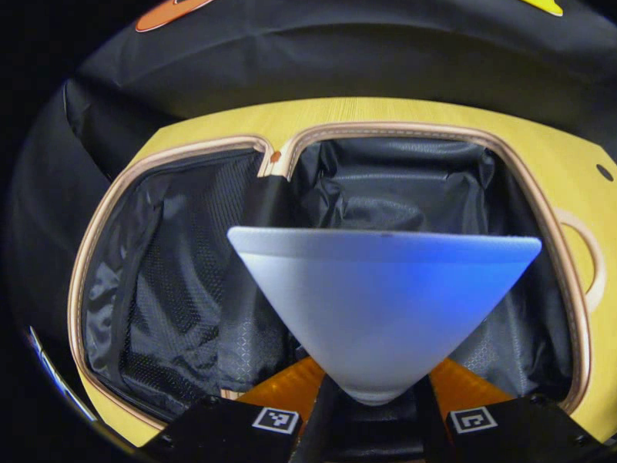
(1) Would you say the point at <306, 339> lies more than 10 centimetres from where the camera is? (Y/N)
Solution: N
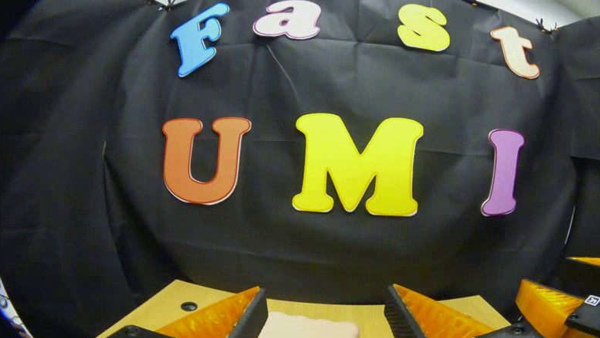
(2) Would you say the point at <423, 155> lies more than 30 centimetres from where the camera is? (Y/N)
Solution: Y
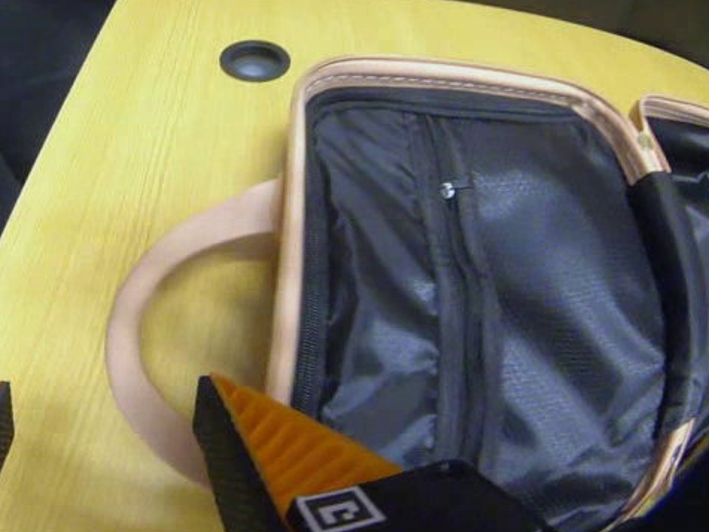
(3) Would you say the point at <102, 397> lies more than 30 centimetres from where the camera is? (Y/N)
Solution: N
